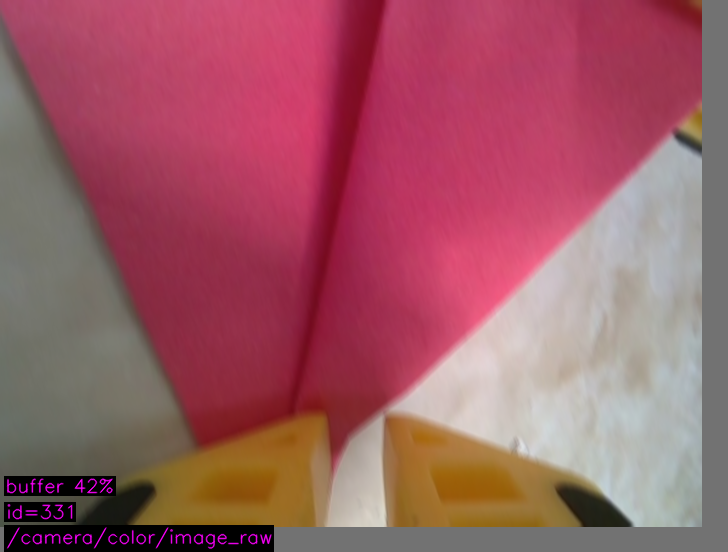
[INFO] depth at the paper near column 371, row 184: 0.080 metres
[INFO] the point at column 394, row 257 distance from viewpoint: 0.084 metres
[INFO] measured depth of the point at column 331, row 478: 0.098 metres
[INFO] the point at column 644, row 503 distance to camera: 0.218 metres
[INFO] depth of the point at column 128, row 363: 0.072 metres
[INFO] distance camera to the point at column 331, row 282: 0.083 metres
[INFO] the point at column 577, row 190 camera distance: 0.089 metres
